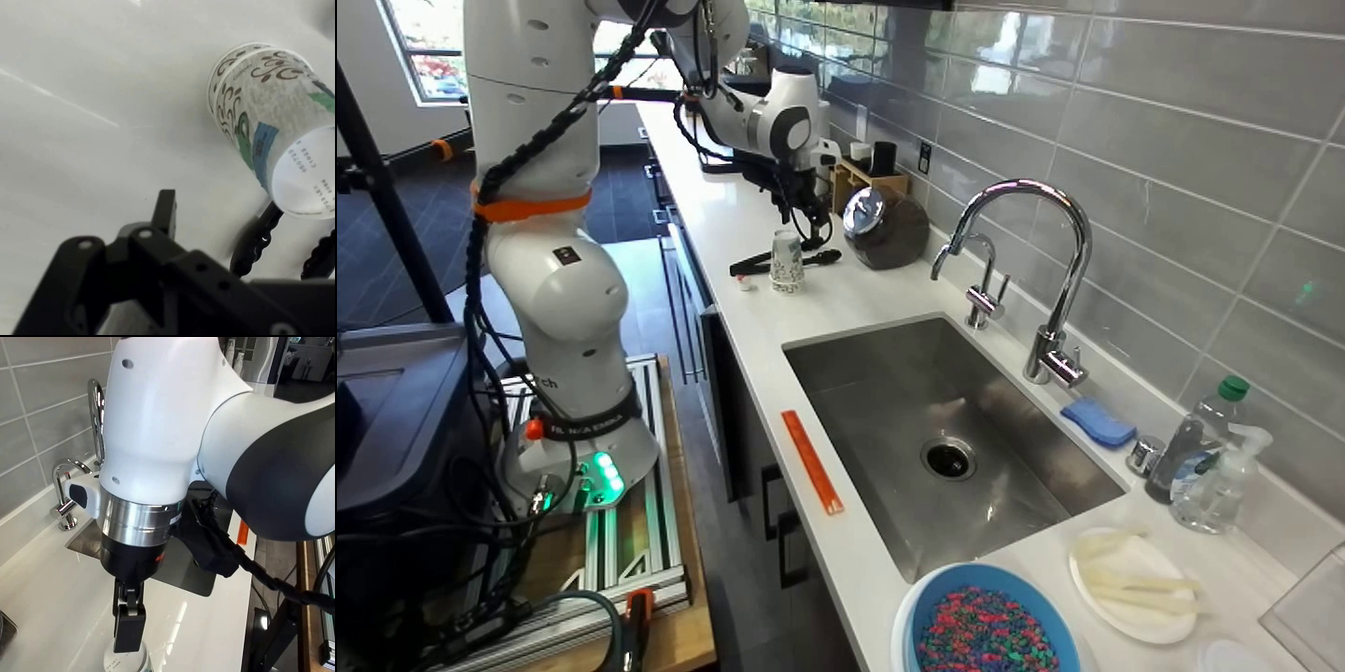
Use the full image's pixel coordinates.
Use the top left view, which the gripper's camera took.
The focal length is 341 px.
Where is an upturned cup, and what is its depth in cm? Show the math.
Position in the image: (296, 119)
Opposite edges: (248, 166), (331, 91)
Size in the image = sqrt((331 - 248)**2 + (166 - 91)**2) = 112 px
Real size ~ 6.5 cm
Distance from the camera = focal length * real size / size in the image = 341 * 6.5 / 112 = 19.8 cm
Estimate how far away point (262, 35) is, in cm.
28.3
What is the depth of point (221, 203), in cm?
36.4
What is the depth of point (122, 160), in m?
0.325
